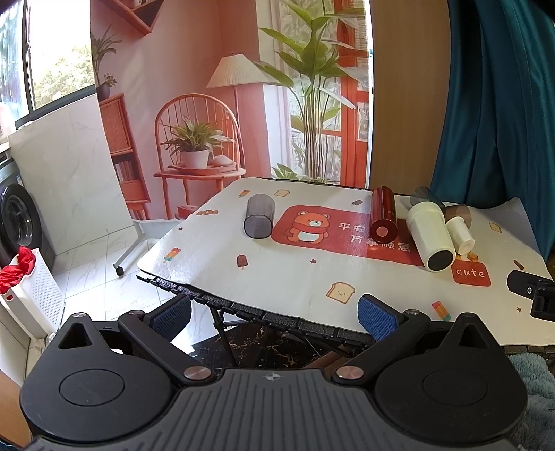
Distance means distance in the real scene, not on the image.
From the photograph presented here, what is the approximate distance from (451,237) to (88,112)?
184.5 centimetres

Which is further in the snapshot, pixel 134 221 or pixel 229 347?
pixel 134 221

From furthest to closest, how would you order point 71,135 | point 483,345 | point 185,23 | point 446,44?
point 71,135 → point 185,23 → point 446,44 → point 483,345

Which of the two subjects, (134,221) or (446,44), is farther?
(134,221)

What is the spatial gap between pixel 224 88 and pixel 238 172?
0.355 m

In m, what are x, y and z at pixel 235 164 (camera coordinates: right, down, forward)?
(-0.161, -0.293, 1.035)

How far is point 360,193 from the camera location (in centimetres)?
72.8

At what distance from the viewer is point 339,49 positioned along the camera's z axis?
2.283ft

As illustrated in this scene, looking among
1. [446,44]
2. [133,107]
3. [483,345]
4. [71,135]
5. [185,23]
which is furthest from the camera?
[71,135]

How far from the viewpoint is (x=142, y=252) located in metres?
1.401

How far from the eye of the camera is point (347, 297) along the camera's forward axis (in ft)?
1.361

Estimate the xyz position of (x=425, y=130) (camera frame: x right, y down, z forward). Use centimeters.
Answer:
(45.3, -31.8, 64.0)

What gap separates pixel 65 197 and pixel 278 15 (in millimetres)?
1659

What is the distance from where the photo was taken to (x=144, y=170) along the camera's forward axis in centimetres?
112.1

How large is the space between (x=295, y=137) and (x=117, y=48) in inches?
36.24

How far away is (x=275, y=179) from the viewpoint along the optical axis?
2.779ft

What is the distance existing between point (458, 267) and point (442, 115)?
43.4 cm

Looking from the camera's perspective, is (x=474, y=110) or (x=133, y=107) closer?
(x=474, y=110)

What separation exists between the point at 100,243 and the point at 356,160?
5.468 ft

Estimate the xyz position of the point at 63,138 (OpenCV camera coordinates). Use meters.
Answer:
(-1.333, -0.617, 1.145)

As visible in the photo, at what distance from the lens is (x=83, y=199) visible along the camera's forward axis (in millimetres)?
1399

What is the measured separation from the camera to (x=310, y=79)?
2.563 feet

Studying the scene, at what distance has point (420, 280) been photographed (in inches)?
16.70
